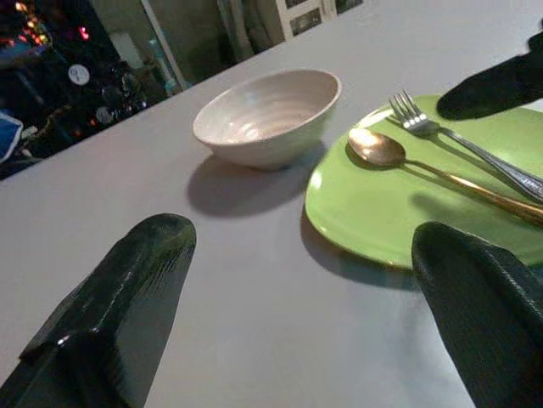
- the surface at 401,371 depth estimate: 183 mm
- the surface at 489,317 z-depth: 68 mm
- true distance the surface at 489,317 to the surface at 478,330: 6 mm
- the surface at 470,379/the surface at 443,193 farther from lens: The surface at 443,193
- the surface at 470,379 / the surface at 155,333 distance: 70 mm
